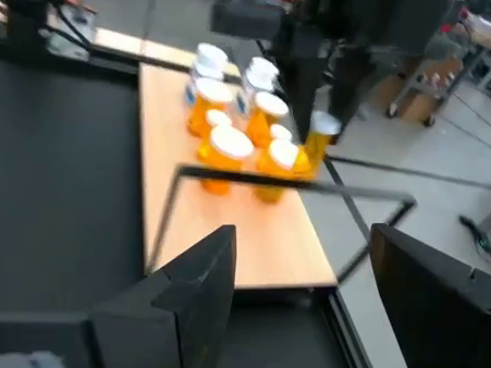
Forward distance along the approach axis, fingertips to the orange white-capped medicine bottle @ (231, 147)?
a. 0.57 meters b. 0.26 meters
b
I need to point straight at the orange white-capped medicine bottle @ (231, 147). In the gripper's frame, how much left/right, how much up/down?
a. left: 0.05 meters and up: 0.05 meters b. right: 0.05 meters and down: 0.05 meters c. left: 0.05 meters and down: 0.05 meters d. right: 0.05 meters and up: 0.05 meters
c
